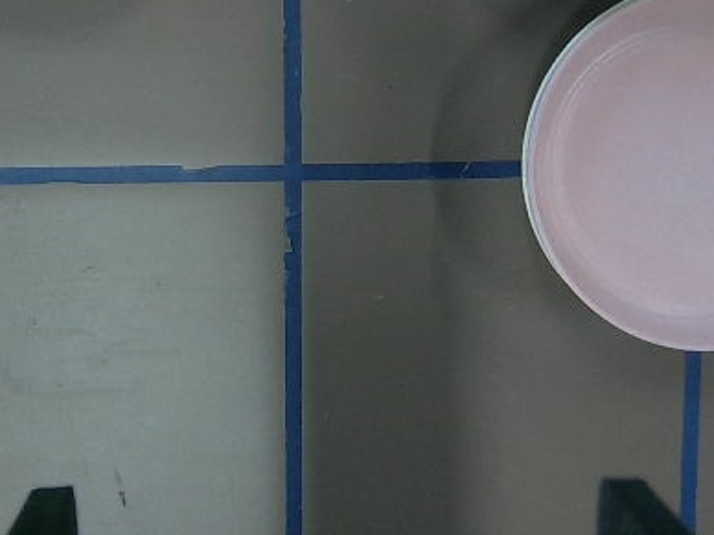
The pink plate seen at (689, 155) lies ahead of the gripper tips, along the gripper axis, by 34.7 centimeters.
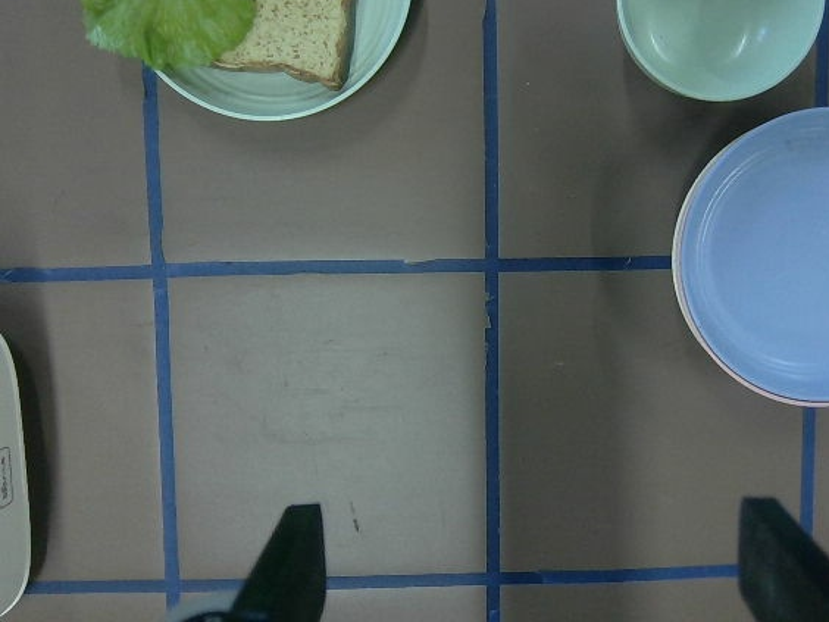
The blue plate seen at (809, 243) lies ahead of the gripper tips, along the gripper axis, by 35.2 centimeters.
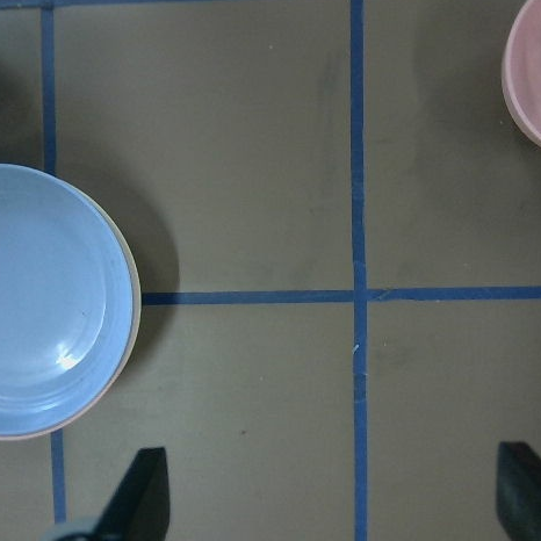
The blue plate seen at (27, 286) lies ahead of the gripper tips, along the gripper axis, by 27.3 centimeters.
